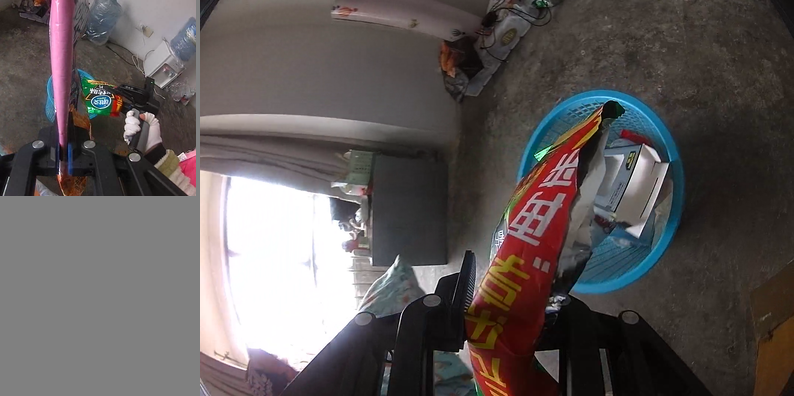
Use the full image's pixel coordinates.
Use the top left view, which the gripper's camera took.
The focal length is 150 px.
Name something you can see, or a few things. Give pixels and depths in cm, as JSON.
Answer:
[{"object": "pink bag", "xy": [62, 53], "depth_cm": 5.3}]

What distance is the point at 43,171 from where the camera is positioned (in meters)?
0.07

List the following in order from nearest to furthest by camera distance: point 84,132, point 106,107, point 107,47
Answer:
point 84,132
point 106,107
point 107,47

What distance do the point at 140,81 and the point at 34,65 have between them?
937mm

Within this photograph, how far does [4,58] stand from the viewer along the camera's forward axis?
0.73 m

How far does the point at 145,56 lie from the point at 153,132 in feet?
4.42

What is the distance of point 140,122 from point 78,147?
310mm

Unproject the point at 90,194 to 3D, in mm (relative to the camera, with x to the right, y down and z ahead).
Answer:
(-6, 477, 611)

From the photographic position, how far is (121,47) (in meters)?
1.47

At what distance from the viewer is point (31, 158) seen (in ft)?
0.21

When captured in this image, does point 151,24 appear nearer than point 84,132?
No

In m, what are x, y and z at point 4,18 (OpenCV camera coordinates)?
(-0.741, -0.651, 0.876)

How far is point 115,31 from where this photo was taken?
53.83 inches

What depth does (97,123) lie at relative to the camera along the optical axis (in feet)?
2.75

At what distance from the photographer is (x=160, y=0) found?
1.01 meters

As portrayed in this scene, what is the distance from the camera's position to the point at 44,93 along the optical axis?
0.77 metres

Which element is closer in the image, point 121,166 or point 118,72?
point 121,166

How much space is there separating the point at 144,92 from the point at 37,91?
1.913 feet
